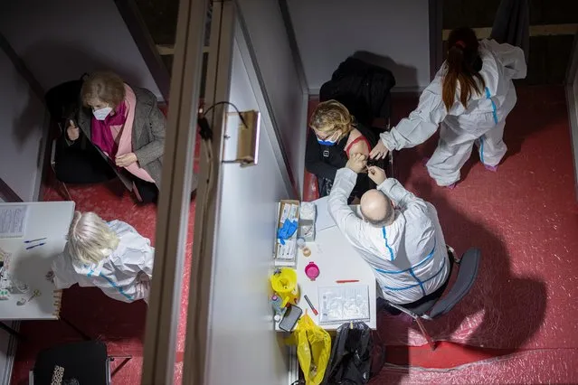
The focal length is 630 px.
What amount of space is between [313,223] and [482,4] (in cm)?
163

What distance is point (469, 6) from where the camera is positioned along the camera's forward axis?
363cm

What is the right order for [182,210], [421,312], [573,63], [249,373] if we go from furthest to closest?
[573,63] → [421,312] → [249,373] → [182,210]

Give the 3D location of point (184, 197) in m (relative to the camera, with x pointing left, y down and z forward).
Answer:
(0.35, 0.02, 2.12)

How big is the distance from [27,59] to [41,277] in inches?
57.5

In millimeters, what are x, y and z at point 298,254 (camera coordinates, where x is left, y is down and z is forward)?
(-51, 314, 3213)

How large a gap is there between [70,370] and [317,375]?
133 cm

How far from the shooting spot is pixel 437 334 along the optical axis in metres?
3.70

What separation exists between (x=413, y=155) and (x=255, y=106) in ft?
5.17

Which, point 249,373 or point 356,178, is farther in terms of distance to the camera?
point 356,178

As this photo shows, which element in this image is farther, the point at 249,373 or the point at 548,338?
the point at 548,338

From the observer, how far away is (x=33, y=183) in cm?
431

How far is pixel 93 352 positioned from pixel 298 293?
1186 millimetres

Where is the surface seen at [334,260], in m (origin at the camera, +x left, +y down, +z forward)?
(-0.23, 0.34, 3.15)

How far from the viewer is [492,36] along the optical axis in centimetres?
341

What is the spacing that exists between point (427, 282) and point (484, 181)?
4.12ft

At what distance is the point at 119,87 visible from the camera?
10.8 feet

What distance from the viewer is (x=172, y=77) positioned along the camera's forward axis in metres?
2.27

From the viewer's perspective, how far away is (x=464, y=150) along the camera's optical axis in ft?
11.9

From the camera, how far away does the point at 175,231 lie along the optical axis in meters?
2.07

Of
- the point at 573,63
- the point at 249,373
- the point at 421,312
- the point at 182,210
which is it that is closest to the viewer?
the point at 182,210

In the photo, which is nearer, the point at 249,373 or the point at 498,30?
the point at 249,373

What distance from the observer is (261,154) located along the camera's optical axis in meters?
2.99
